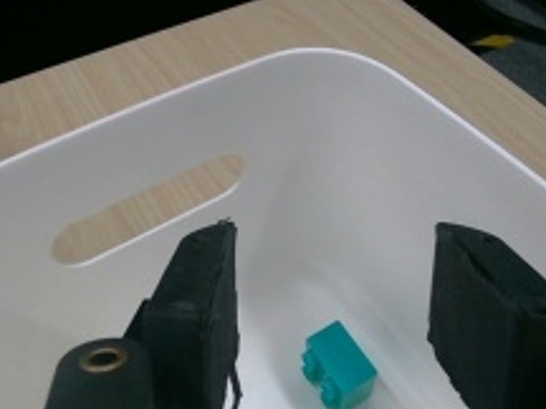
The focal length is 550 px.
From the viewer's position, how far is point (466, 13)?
4.895 feet

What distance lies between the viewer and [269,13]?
491 millimetres

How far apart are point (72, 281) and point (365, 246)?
130mm

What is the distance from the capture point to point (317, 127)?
233 mm

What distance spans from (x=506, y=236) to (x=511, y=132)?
9.38 inches

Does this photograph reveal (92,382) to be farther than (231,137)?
No

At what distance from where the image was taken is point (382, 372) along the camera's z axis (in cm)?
27.2

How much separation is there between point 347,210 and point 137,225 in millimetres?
148

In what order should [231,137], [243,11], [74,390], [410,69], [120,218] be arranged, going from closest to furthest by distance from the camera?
[74,390]
[231,137]
[120,218]
[410,69]
[243,11]

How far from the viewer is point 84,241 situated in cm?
33.4

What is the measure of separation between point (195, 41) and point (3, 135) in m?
0.168

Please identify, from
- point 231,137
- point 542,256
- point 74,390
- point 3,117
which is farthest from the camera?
point 3,117

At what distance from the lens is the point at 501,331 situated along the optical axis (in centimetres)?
7.3

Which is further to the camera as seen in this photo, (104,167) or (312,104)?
(312,104)

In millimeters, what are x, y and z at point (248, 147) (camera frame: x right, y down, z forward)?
(-10, -23, 228)

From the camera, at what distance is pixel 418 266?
236 mm

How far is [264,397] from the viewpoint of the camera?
0.877ft

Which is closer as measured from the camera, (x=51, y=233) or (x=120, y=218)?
(x=51, y=233)

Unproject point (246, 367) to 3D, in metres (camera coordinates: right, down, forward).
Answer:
(-0.013, 0.083, 0.277)

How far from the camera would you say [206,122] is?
0.206 meters

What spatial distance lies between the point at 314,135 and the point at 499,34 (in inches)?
58.10

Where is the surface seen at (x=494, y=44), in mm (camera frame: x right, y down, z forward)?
(607, -439, 1504)

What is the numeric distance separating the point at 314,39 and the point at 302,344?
0.920 ft
